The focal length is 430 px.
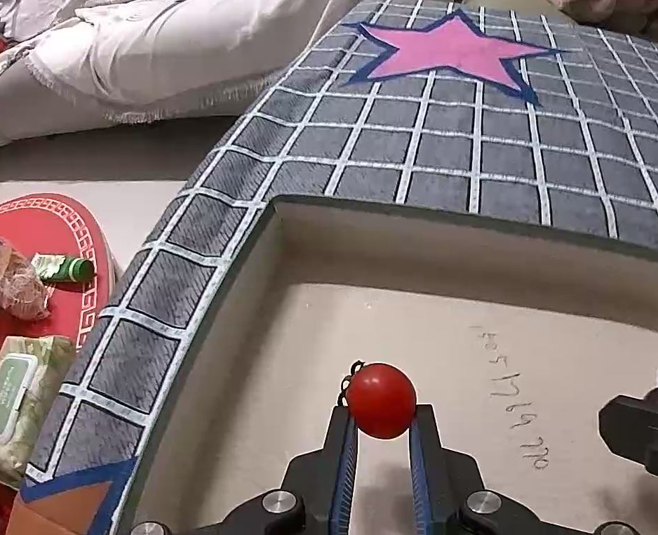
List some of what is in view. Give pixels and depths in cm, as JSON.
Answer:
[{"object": "red tomato", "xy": [381, 400], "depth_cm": 10.8}]

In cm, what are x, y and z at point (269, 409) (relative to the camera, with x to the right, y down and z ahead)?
(-2.3, 5.3, 15.5)

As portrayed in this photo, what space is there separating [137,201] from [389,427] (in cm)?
124.3

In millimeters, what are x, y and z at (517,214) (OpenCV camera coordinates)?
(97, -29, 209)

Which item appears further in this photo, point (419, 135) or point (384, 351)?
point (419, 135)

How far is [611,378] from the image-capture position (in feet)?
0.462

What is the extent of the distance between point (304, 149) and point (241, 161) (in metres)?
0.040

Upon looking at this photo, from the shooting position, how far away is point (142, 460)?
0.117 metres

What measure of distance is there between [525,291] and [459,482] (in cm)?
11.0

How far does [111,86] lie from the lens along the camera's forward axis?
42.69 inches

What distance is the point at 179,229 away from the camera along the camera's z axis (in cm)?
22.2

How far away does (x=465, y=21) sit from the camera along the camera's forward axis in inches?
16.51

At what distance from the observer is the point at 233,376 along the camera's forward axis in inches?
6.21

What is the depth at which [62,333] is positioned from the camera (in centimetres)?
44.6

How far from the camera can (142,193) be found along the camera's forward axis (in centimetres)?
119.9

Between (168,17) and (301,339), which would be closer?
(301,339)

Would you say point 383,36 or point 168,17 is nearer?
point 383,36

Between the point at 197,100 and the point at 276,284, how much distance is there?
3.392 feet
